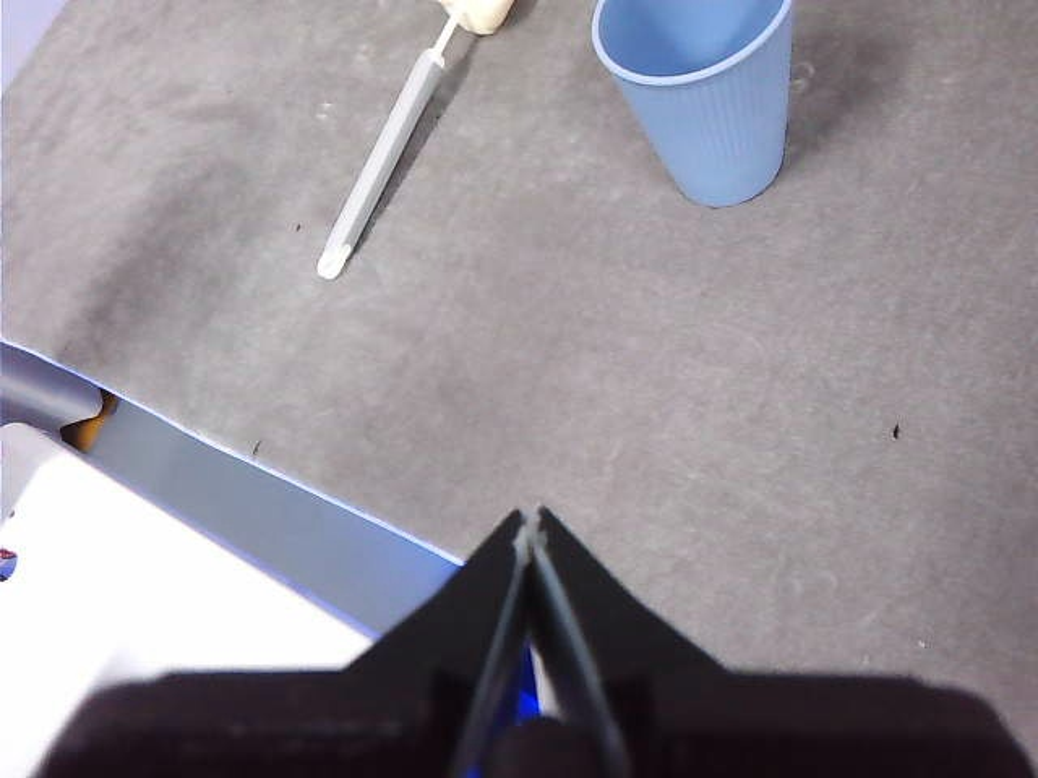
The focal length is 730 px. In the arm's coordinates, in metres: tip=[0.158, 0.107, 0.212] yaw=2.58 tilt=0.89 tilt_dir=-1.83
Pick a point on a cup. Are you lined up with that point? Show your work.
Cup: pixel (675, 80)
Where the gripper would land if lowered straight down: (696, 656)
Gap right in the picture ≈ 0.027 m (measured parallel to the ground, though from here the point appears left of the landing spot)
Gap up in the picture ≈ 0.200 m
Picture right, in the arm's axes = (cos(yaw), sin(yaw)) = (cos(2.58), sin(2.58)) = (-0.846, 0.533)
Picture up, in the arm's axes = (-sin(yaw), cos(yaw)) = (-0.533, -0.846)
Move = gap right * picture right + gap up * picture up = 0.027 * (-0.846, 0.533) + 0.200 * (-0.533, -0.846) = (-0.129, -0.155) m
Goal = tip + move = (0.158, 0.107) + (-0.129, -0.155) = (0.029, -0.048) m
Distance to move = sqrt((-0.129)^2 + (-0.155)^2) = 0.202 m
Lined up (within 0.02 m)? 0.202 >= 0.02, so no
